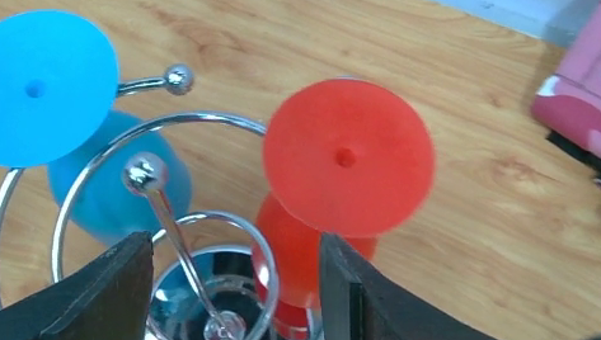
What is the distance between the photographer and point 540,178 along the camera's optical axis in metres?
0.507

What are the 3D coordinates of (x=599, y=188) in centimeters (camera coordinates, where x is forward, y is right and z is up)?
(50.6, 26.4, -1.7)

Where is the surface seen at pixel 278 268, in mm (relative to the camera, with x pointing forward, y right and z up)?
(325, -13, -59)

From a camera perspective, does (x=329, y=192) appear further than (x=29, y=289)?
No

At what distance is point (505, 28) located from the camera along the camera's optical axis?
0.570 metres

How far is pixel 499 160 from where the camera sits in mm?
512

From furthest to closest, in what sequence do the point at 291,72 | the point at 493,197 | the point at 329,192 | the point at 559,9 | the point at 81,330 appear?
the point at 559,9, the point at 291,72, the point at 493,197, the point at 329,192, the point at 81,330

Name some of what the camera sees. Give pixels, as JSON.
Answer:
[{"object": "chrome wine glass rack", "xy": [212, 122]}, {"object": "blue wine glass", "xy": [31, 86]}]

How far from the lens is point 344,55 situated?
54.8cm

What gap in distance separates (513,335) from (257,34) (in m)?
0.361

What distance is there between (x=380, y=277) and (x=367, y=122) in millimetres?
143

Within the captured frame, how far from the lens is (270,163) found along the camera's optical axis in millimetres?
238

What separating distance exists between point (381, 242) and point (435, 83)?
17.1 cm

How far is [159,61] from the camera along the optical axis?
536mm

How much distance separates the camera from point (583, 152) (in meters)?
0.513

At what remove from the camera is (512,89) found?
542mm

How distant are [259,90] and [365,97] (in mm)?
288

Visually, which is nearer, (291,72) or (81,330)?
(81,330)
